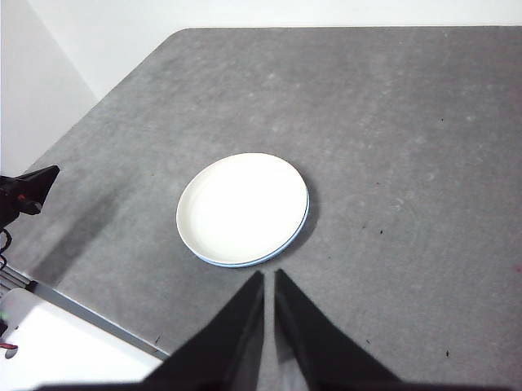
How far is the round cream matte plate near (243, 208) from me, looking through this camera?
57.6cm
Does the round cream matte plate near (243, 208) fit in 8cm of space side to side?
no
